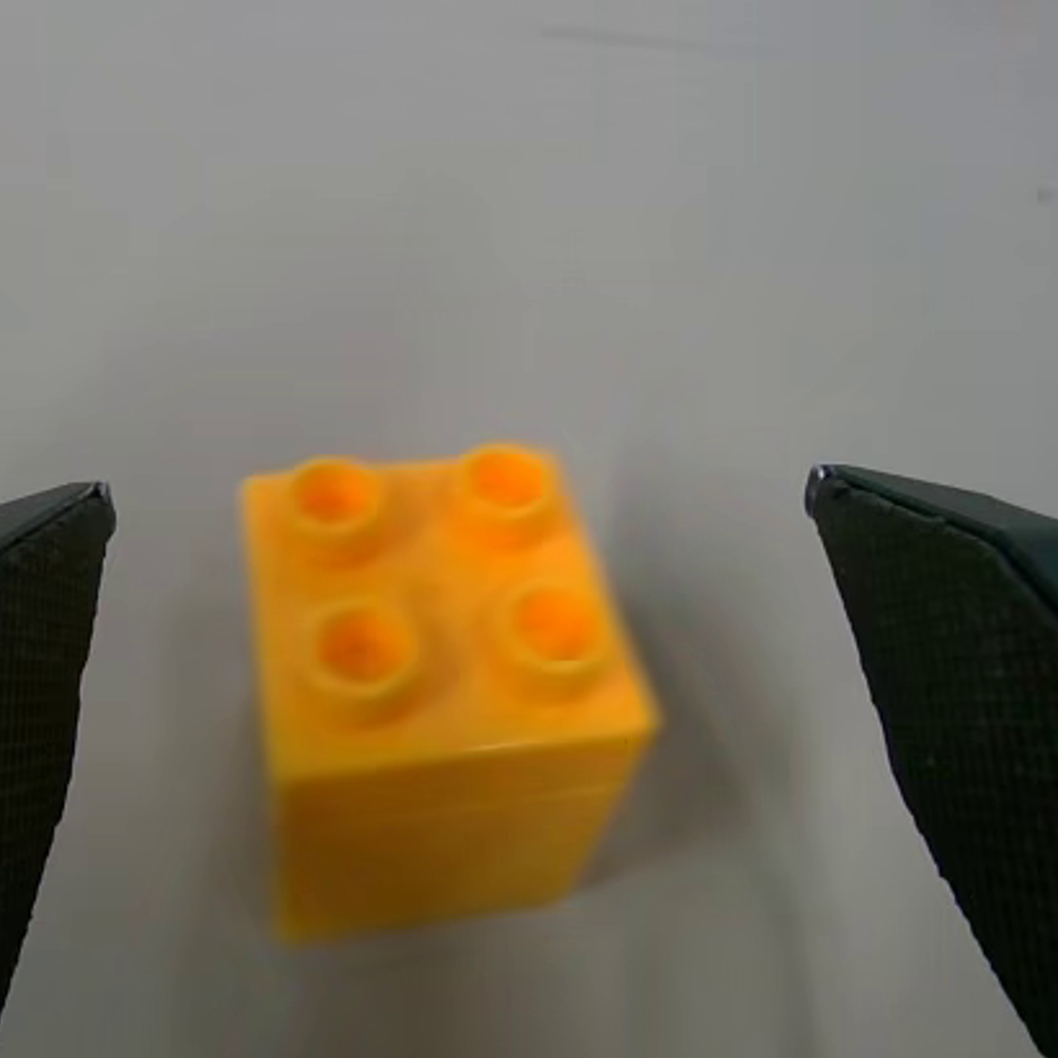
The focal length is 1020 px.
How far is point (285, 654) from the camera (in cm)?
9.5
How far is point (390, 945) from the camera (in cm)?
11.0
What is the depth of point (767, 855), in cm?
11.8
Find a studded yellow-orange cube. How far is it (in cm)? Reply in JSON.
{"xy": [460, 710], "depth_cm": 9.3}
